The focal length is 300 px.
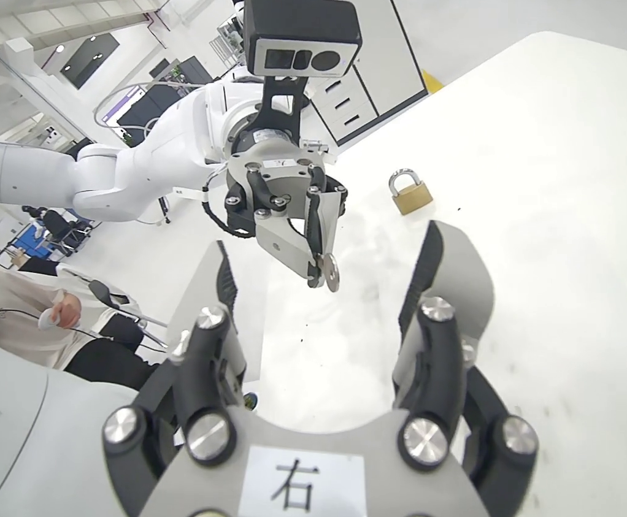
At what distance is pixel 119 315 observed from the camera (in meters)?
1.44

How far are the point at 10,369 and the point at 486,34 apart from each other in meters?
3.16

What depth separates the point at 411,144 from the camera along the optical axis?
0.49 meters

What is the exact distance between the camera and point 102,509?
32.1 cm

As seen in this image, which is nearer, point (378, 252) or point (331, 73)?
point (331, 73)

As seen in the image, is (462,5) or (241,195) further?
(462,5)

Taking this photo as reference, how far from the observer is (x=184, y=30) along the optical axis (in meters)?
5.60

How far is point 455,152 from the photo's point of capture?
413 millimetres

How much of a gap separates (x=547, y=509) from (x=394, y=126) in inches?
22.28

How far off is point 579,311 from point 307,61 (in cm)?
27.1

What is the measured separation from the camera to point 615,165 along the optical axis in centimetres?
26.7

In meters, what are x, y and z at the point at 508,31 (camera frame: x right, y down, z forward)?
(1.452, -1.673, 1.973)

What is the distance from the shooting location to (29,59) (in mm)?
3718

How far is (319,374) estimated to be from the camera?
0.33 meters

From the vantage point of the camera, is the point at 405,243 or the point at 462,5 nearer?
the point at 405,243

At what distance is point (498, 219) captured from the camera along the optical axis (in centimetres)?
31.1

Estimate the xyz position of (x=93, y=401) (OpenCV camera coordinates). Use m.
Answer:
(-0.282, 0.185, 0.367)

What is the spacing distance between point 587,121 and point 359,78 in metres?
2.13

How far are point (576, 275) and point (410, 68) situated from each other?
2.36m

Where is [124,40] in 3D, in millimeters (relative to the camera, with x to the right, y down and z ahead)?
(-3803, -4407, 5286)

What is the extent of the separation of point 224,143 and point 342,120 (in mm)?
2278

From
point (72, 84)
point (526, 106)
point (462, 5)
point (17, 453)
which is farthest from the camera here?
point (72, 84)

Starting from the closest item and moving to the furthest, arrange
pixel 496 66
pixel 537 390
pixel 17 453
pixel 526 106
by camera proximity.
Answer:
1. pixel 537 390
2. pixel 17 453
3. pixel 526 106
4. pixel 496 66
